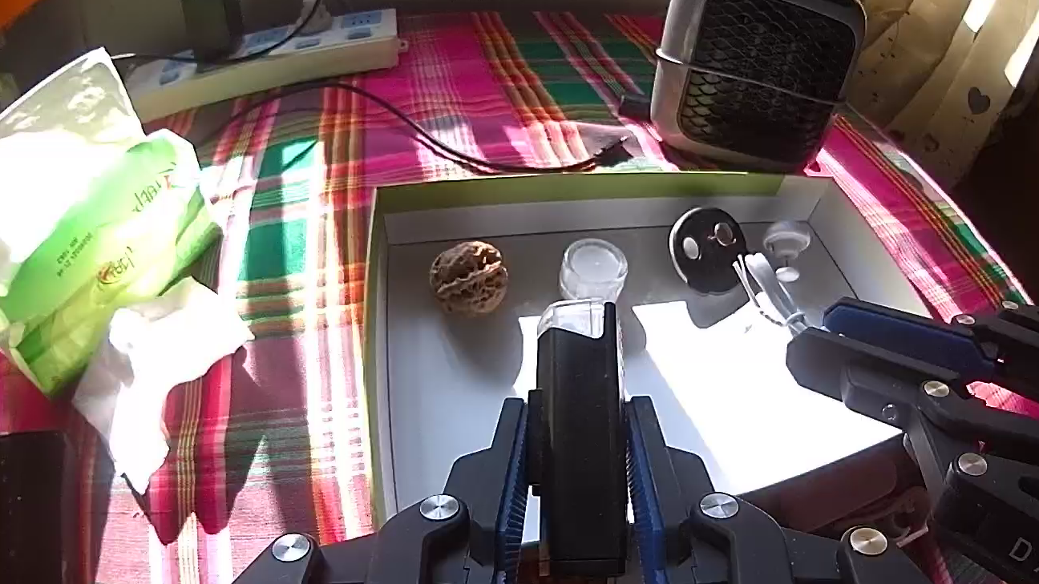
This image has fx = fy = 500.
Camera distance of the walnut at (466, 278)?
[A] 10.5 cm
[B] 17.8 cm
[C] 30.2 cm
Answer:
[B] 17.8 cm
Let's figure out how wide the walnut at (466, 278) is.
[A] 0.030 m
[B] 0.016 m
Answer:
[A] 0.030 m
